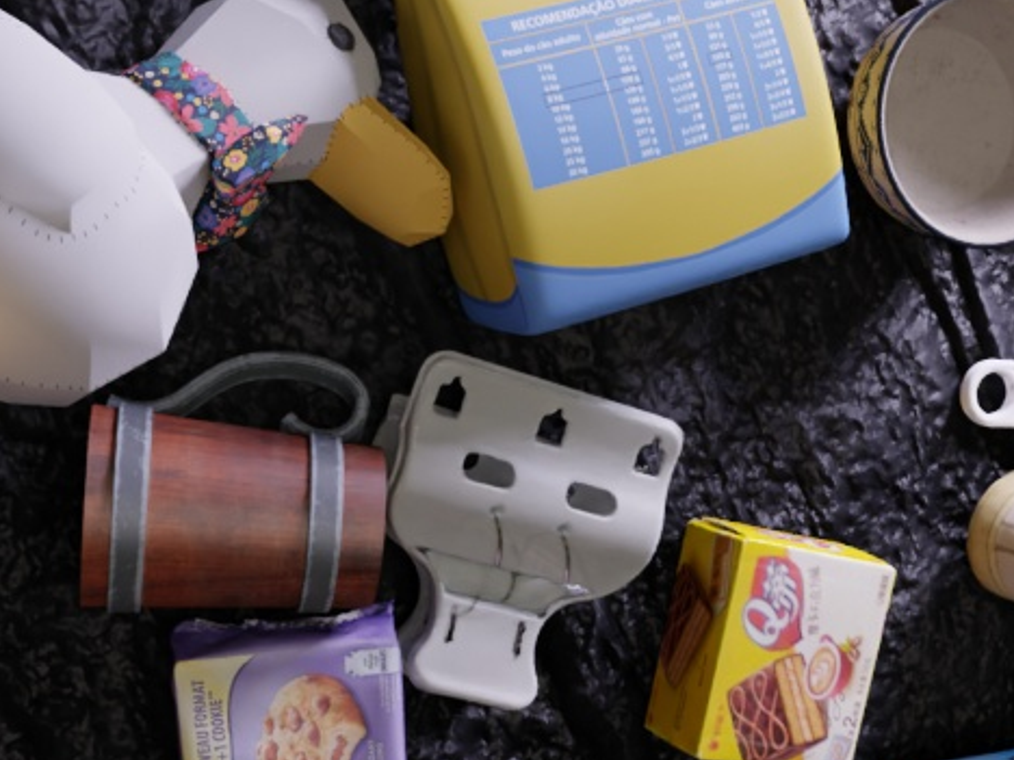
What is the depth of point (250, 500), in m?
0.757
